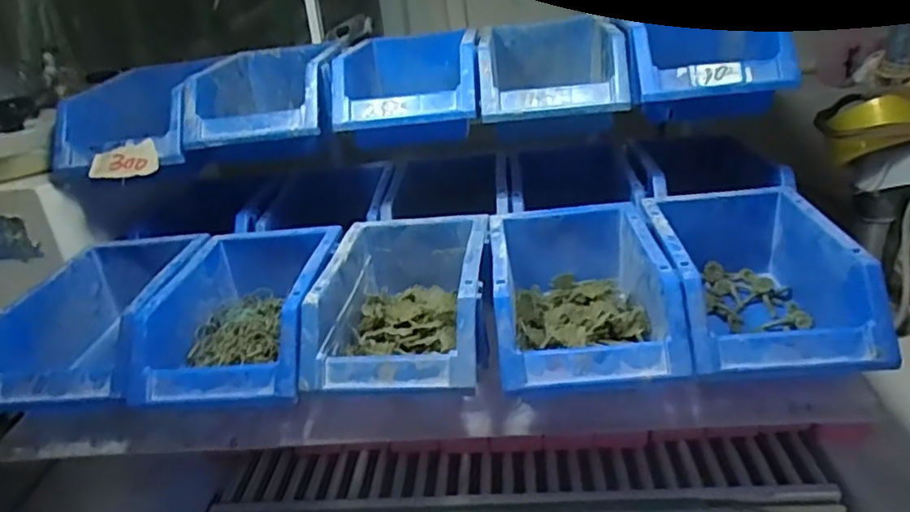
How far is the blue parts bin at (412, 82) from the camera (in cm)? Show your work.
Edges: (331, 89), (475, 89)
Actual span ≈ 13.6 cm
Span in pixels = 475 - 331 = 144 px
Focal length ≈ 630 px
Distance = focal length × actual span / span in pixels = 630 × 13.6 / 144 = 59.5 cm
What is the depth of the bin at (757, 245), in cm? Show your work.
Edges: (642, 201), (899, 366)
Actual span ≈ 22.8 cm
Span in pixels = √((899 - 642)² + (366 - 201)²) = 305 px
Distance = focal length × actual span / span in pixels = 630 × 22.8 / 305 = 47.1 cm
